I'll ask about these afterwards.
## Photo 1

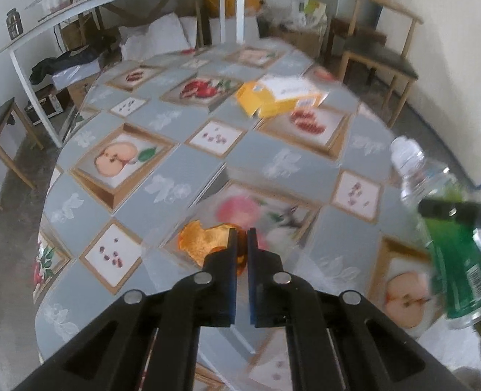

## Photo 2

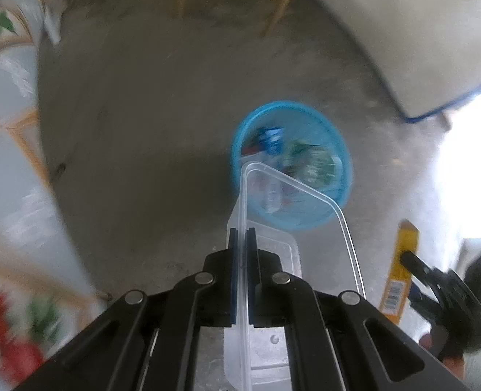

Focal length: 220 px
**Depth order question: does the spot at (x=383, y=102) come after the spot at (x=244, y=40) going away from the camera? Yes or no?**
Yes.

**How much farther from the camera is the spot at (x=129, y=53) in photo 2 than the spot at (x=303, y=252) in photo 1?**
0.287 m.

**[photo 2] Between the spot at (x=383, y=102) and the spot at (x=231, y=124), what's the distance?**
0.663 m.

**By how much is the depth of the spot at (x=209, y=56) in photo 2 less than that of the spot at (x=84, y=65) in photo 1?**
0.235 m.

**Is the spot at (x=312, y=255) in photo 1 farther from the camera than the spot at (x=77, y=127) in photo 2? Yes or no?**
No.

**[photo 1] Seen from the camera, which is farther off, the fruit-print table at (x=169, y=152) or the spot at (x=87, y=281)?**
The fruit-print table at (x=169, y=152).

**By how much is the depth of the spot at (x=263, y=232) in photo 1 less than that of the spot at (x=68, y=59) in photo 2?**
0.219 m.

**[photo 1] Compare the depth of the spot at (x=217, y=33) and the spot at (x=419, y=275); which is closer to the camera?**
The spot at (x=419, y=275).

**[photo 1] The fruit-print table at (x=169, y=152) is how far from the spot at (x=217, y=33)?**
1.525 m.

